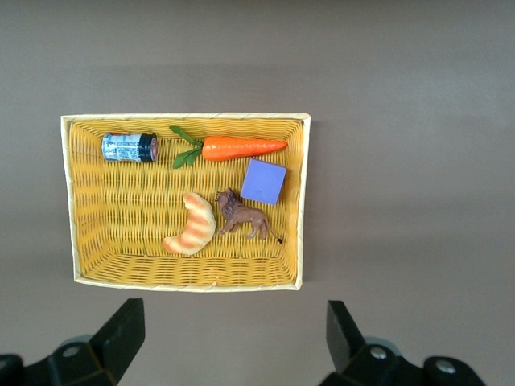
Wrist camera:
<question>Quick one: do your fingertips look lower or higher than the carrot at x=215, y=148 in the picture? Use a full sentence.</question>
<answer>The fingertips are lower in the picture.</answer>
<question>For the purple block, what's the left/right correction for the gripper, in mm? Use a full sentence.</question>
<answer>The horizontal offset in the image from the tool tip to the purple block is 20 millimeters to the right.</answer>
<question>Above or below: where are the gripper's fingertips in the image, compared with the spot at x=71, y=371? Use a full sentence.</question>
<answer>The gripper's fingertips appear above the spot at x=71, y=371 in the image.</answer>
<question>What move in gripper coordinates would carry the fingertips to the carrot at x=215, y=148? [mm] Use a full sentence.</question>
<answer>In the gripper frame, the offset from the fingertips to the carrot at x=215, y=148 is 59 millimeters to the left, 94 millimeters up and 364 millimeters forward.</answer>
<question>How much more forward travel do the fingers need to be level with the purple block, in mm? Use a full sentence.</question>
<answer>The fingertips would come level with the purple block after a forward move of 338 millimeters.</answer>
